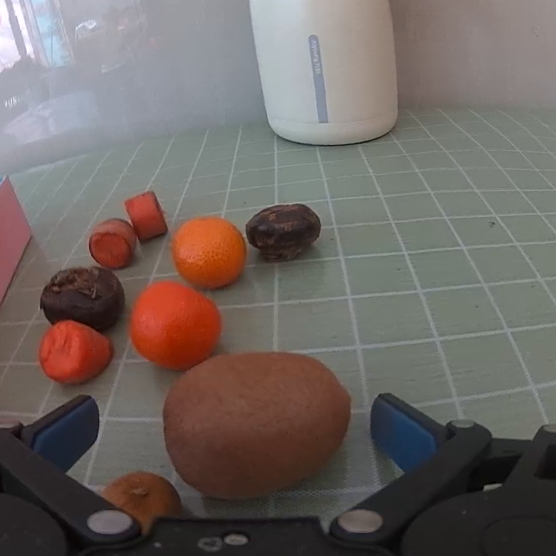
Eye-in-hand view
Prompt: Which side of the small brownish fruit at (141, 495), right or left from the camera's view, is nearer to the brown kiwi at (256, 423) for a hand to reach in?
Response: right

Prompt: From the camera's angle, does the white thermos at (324, 21) head right if it's pushed away from the small brownish fruit at (141, 495)?
Response: yes

Prompt: If a ripple spread out evenly in all directions from the camera, which object would it pass first, the white thermos at (324, 21) or the small brownish fruit at (141, 495)?
Response: the small brownish fruit

Prompt: With a gradient filter shading the upper part of the frame, which of the white thermos at (324, 21) or the brown kiwi at (256, 423) receives heavier shading?
Response: the white thermos

